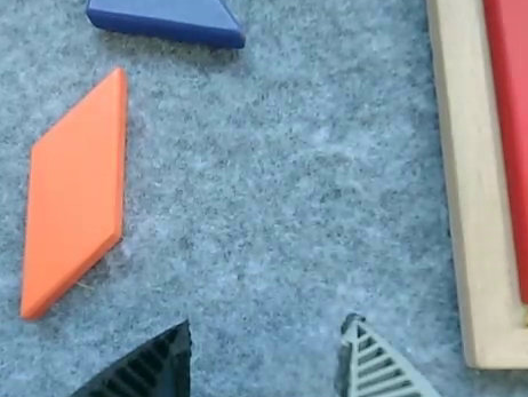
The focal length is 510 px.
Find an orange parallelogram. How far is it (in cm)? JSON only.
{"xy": [77, 160], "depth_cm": 14.2}
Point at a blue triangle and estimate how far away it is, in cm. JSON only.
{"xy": [181, 14], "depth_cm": 14.4}
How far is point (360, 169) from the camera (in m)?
0.140
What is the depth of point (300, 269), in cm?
13.8
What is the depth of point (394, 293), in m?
0.134
